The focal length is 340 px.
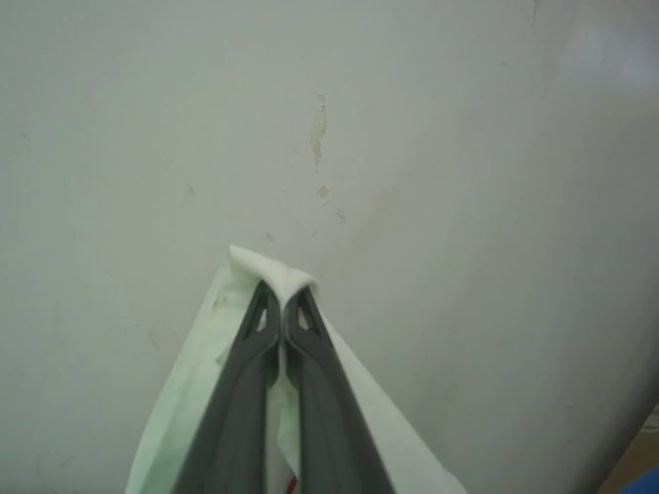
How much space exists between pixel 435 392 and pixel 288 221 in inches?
16.60

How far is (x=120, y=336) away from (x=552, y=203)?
76.6 cm

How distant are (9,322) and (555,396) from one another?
99.0 centimetres

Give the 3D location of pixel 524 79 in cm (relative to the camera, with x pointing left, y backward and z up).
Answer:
(-32.5, -58.9, 28.2)

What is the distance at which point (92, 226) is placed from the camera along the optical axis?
389 mm

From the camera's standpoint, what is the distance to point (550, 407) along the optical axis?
0.773 m

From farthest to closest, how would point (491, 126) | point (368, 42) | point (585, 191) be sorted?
point (585, 191)
point (491, 126)
point (368, 42)

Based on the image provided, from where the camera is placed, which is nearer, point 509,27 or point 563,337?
point 509,27

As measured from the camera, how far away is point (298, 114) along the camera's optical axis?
1.496 ft

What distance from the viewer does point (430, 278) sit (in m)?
0.591

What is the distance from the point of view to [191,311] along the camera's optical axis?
1.494 feet

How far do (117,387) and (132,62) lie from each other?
1.408 ft

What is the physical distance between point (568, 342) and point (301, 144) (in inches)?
27.59

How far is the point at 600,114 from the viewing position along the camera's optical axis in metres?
0.678

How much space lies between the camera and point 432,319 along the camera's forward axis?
0.605 m

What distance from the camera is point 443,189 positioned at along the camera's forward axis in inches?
22.49

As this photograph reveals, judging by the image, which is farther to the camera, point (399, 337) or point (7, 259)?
point (399, 337)

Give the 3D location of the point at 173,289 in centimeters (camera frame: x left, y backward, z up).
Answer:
(21.1, -44.1, -5.8)

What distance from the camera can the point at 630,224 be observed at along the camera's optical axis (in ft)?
2.560

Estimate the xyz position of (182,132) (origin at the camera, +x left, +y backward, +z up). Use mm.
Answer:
(184, -405, 144)

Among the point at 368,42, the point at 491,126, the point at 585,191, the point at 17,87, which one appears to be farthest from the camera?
the point at 585,191

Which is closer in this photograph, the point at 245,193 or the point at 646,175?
the point at 245,193

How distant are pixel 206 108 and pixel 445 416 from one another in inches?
26.23
